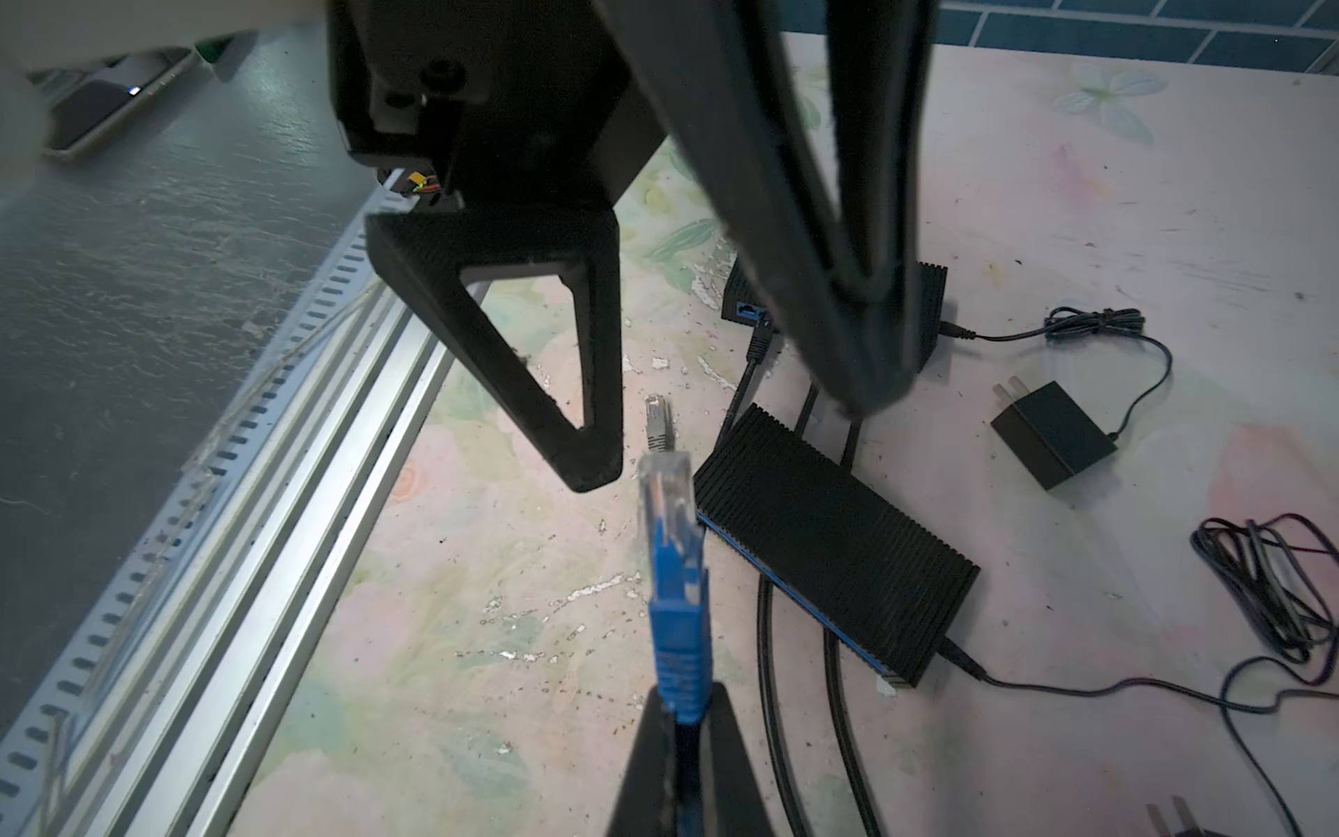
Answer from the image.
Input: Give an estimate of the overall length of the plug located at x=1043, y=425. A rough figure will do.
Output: 70 mm.
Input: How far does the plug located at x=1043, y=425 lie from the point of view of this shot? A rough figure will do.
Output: 273 mm.
